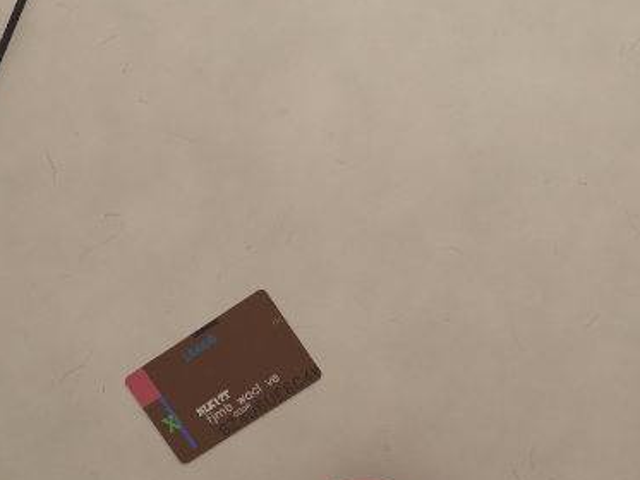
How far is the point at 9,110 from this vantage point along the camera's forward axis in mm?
493

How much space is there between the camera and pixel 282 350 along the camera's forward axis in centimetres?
50.5

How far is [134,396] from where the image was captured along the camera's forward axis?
20.11 inches

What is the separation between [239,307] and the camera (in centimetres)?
50.2

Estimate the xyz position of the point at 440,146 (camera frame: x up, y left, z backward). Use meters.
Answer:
(0.045, -0.057, -0.488)

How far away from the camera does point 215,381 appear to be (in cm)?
50.8

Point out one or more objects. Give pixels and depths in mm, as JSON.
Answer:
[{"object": "card", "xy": [223, 376], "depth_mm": 508}]

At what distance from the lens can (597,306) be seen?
497 mm

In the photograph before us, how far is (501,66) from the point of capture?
0.482m

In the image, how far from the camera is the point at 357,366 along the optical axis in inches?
19.89
